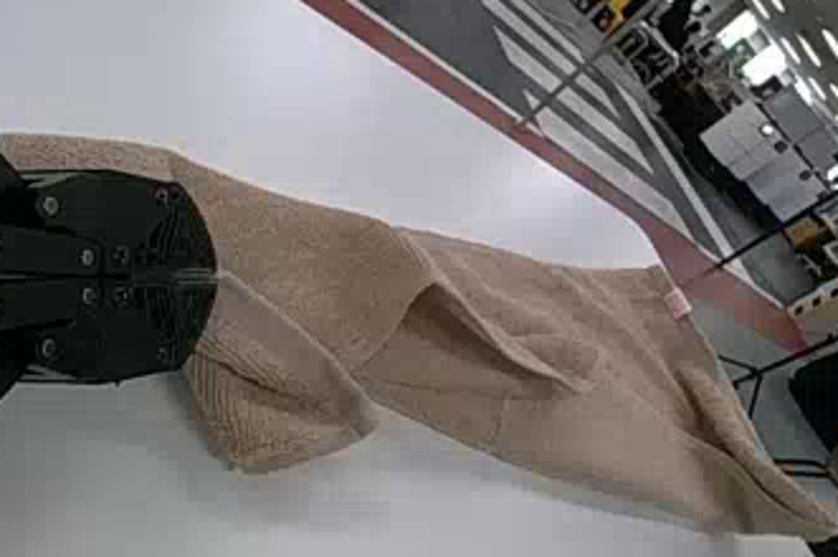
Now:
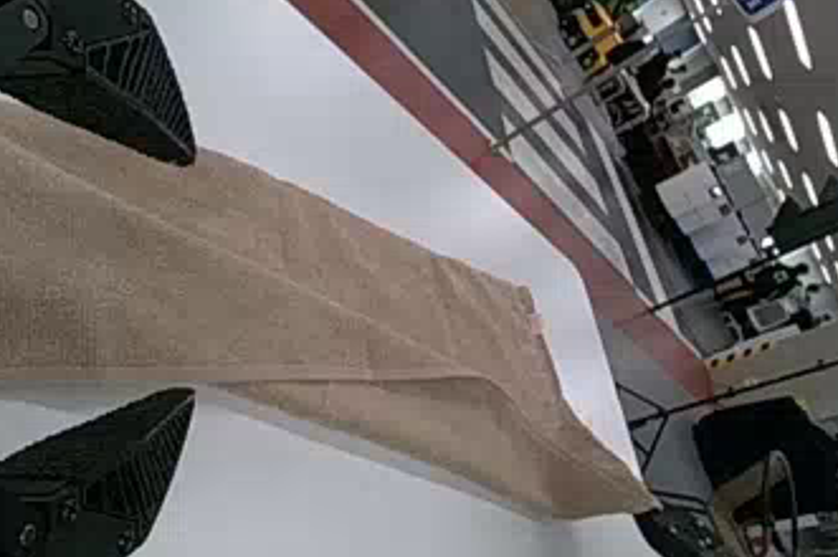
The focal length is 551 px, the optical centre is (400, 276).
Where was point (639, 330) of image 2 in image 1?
[709, 288]
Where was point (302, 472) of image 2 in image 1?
[318, 552]
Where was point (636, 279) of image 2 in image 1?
[697, 236]
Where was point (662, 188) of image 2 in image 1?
[706, 137]
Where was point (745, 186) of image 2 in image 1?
[799, 117]
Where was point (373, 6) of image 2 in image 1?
[372, 5]
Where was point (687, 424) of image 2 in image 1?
[783, 380]
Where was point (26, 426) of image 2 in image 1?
out of view
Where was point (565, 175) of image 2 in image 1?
[602, 141]
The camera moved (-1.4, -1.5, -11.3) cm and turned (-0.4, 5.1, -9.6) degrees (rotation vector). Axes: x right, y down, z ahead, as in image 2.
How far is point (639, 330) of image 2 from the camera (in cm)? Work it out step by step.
In image 1: (709, 288)
Lens distortion: small
Corrected for the turn = (709, 288) rotated by (0.4, -5.1, 9.6) degrees = (642, 329)
Disparity in x = 642 - 639 = 3 px, too small to triangulate
Estimated depth: about 474.4 cm
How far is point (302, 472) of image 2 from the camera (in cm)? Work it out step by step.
In image 1: (318, 552)
Lens distortion: small
Corrected for the turn = (318, 552) rotated by (0.4, -5.1, 9.6) degrees = (222, 531)
Disparity in x = 222 - 302 = -80 px
Pixels from centre = 222 - 400 = -178 px
Depth = (focal length * move right - pixels from centre * move ahead) / disparity = (551 * (-1.4) - (-178) * (-11.3)) / (-80) = (-771.4 - 2011.4) / (-80) = -2782.8 / (-80) = 34.8 cm
